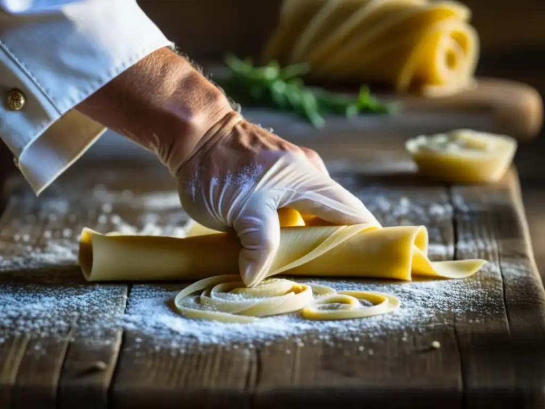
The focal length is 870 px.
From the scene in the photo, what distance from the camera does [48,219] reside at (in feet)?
6.73

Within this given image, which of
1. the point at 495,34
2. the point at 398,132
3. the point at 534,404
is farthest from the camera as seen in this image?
the point at 495,34

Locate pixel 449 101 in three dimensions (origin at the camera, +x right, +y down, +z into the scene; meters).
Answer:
(0.62, -0.36, 3.03)

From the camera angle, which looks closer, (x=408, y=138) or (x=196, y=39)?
(x=408, y=138)

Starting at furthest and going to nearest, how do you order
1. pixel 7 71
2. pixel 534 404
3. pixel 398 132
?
1. pixel 398 132
2. pixel 7 71
3. pixel 534 404

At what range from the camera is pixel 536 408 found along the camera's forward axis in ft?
3.76

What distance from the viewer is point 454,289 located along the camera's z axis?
1.51m

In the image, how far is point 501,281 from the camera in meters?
1.56

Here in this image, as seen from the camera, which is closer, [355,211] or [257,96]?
[355,211]

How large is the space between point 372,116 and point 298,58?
577 millimetres

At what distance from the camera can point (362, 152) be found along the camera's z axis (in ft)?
9.00

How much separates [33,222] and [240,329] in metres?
0.87

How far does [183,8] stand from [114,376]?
320 cm

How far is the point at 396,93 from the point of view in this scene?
319 centimetres

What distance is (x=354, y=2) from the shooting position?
327 cm

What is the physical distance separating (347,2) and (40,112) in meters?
2.02

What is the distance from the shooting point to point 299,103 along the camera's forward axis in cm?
288

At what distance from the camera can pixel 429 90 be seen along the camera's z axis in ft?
10.4

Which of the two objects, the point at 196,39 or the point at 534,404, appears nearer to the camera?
the point at 534,404

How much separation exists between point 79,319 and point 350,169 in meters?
1.27

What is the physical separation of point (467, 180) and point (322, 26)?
1248 mm

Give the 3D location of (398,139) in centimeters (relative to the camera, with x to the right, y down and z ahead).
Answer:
(41, -21, 286)

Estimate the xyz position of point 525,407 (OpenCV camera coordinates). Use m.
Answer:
(0.33, 0.27, 1.15)
